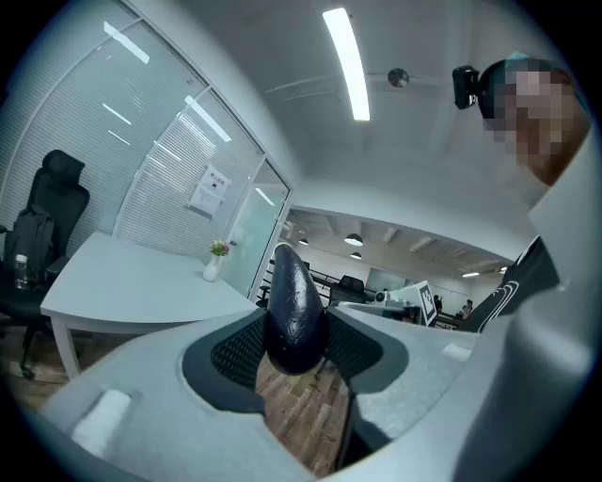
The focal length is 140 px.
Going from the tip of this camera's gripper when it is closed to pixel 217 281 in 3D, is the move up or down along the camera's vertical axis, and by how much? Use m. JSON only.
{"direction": "down", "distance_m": 0.278}

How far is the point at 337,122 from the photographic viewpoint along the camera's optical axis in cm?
223.2

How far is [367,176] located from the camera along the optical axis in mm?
2377

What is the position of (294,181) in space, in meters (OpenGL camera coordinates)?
(-0.114, 1.178, -2.732)

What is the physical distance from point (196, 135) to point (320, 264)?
605.4 cm

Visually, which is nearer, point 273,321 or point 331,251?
point 273,321

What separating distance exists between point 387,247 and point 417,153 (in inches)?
180.03

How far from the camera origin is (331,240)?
641.2 centimetres

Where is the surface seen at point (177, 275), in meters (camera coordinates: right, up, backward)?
(-0.820, -0.238, -0.758)

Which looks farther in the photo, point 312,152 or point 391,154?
point 312,152

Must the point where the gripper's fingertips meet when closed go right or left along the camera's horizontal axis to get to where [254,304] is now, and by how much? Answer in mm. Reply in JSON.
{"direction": "left", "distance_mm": 316}

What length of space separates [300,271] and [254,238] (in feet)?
7.531

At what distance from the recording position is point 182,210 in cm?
115.5

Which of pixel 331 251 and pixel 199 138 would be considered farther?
pixel 331 251

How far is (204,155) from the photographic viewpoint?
3.925 feet

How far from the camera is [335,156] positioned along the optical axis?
2.849 meters

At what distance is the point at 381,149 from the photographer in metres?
2.428

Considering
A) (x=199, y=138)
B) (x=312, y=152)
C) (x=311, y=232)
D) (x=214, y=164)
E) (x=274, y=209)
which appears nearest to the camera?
(x=199, y=138)

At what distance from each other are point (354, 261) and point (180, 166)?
632.7 centimetres

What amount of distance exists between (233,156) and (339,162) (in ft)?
7.061

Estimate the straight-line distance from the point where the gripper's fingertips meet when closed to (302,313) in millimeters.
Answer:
18

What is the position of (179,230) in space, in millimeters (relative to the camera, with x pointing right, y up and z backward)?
(-1211, 96, -1166)

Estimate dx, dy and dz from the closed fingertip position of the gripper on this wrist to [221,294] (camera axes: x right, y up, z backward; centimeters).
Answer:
(-52.5, -30.4, -71.8)

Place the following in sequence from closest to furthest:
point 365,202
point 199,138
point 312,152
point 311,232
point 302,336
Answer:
1. point 302,336
2. point 199,138
3. point 365,202
4. point 312,152
5. point 311,232

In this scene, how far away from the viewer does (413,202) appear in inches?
74.33

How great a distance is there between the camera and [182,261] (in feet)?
3.467

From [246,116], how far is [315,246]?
5.659 metres
